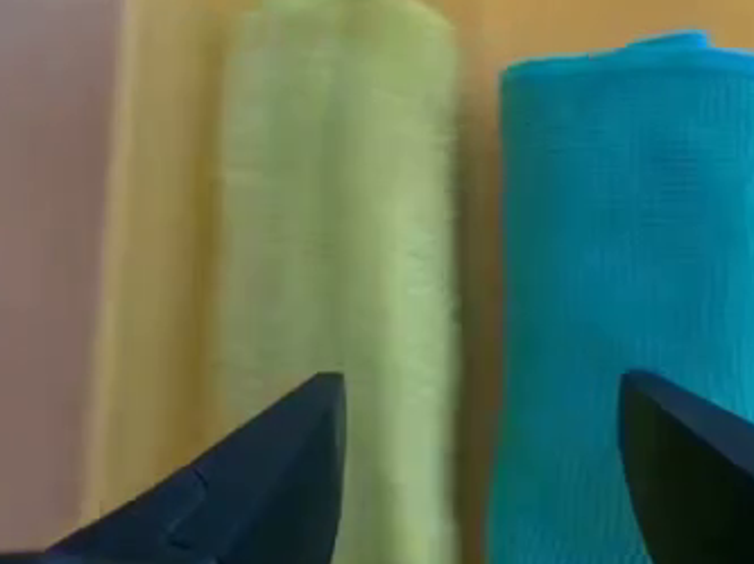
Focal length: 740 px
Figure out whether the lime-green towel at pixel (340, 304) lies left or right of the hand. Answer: left
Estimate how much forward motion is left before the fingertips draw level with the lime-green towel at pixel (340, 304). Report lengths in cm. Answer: 3.5
